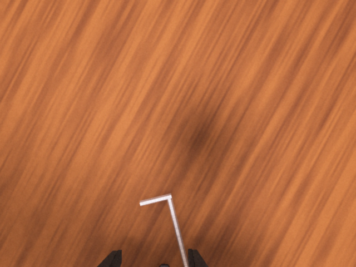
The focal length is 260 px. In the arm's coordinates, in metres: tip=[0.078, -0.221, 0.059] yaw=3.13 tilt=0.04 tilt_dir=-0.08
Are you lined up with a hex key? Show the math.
Hex key: at (174, 222)
Spot straight below the gripper: (159, 233)
Offset right in the picture ≈ 0.012 m
Offset up in the picture ≈ 0.010 m
Picture right, in the arm's axes = (cos(yaw), sin(yaw)) = (cos(3.13), sin(3.13)) = (-1.000, 0.012)
Picture up, in the arm's axes = (-sin(yaw), cos(yaw)) = (-0.012, -1.000)
Move = offset right · picture right + offset up · picture up = 0.012 · (-1.000, 0.012) + 0.010 · (-0.012, -1.000) = (-0.012, -0.010) m
Goal = tip + move = (0.078, -0.221) + (-0.012, -0.010) = (0.066, -0.231) m
Length of the move = √((-0.012)² + (-0.010)²) = 0.016 m
Lined up (within 0.02 m)? 0.016 < 0.02, so yes
